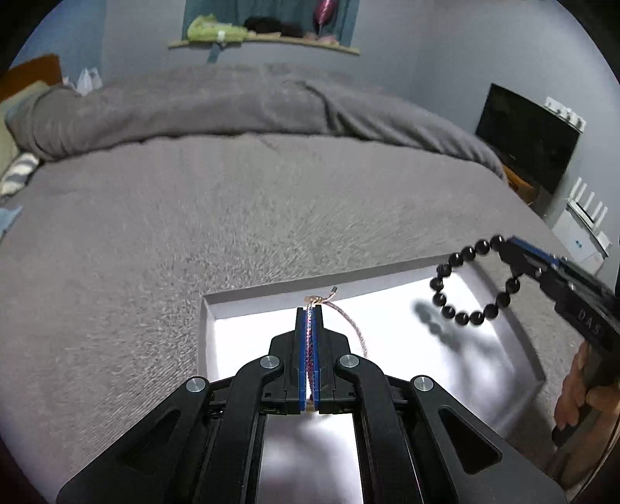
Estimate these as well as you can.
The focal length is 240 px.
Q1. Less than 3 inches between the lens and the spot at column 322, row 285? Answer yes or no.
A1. No.

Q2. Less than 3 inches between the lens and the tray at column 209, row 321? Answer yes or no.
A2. No.

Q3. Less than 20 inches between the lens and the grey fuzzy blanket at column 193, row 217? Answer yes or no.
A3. Yes.

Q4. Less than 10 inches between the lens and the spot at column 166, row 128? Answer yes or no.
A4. No.

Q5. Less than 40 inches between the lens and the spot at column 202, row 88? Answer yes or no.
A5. Yes.

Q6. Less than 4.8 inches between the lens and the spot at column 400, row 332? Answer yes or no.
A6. No.

